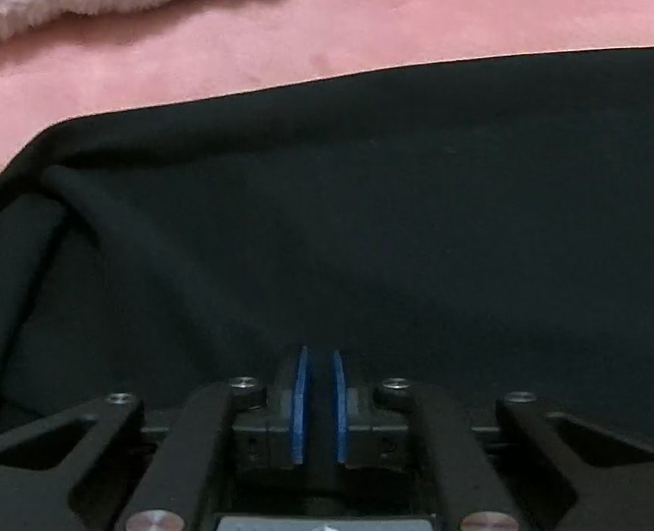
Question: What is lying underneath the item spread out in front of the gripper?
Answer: A pink surface

Question: Distance from camera: which is greater, the spot at (445, 11) or the spot at (486, 497)?
Answer: The spot at (445, 11).

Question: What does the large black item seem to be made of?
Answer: It seems to be made of smooth woven fabric.

Question: what depth is the spot at (494, 515) at
Answer: ~6.3 centimetres.

Question: What distance is the spot at (629, 125) from the camera at?
Answer: ~20.0 centimetres.

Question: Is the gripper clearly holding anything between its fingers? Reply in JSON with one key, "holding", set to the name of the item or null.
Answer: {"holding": null}

Question: What's the distance from my viewpoint to the black pants at pixel (475, 235)?
Answer: ~18.3 centimetres.

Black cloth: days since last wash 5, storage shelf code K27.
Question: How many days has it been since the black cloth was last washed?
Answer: 5 days

